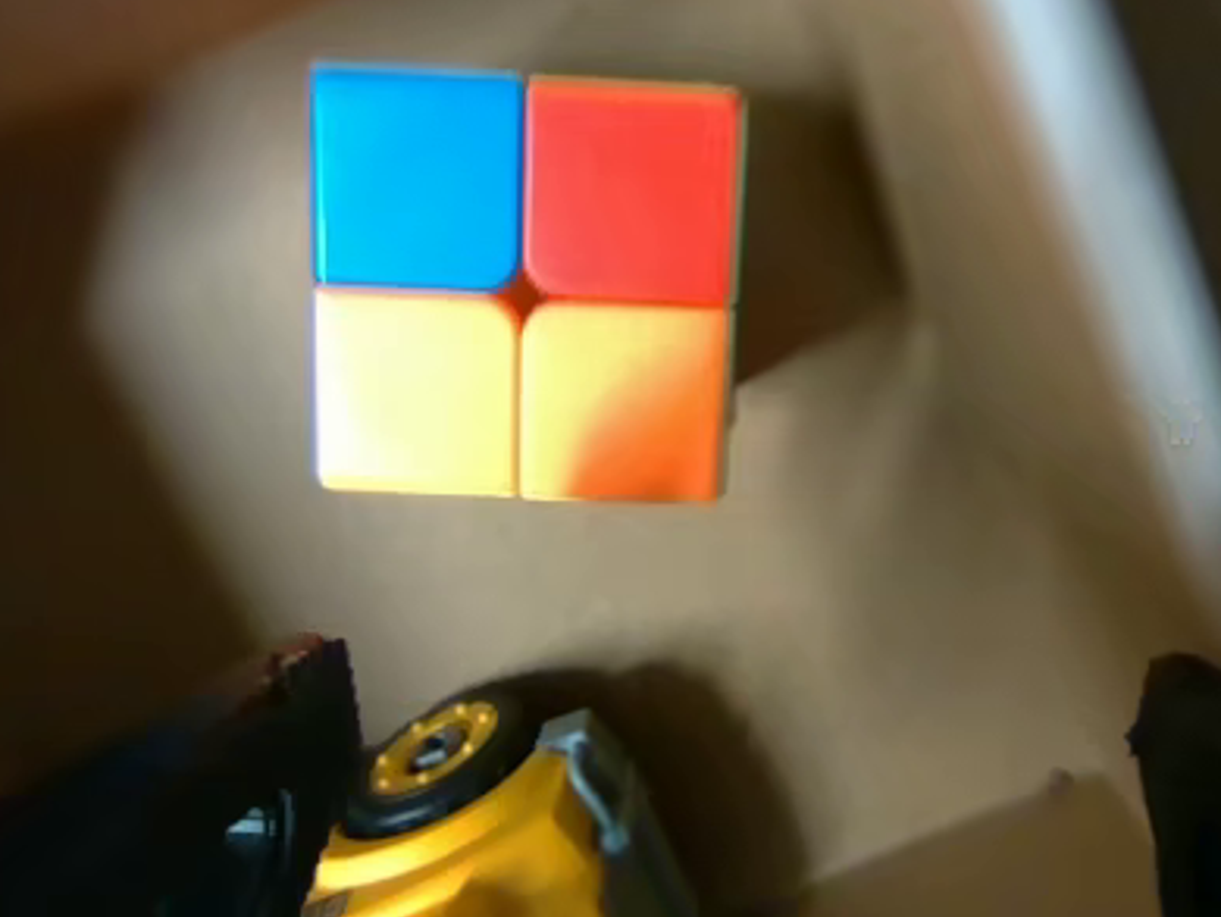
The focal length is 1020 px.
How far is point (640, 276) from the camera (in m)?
0.11
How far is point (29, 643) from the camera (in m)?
0.18
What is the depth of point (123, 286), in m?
0.17
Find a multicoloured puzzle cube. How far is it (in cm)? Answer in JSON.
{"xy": [530, 198], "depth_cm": 10.7}
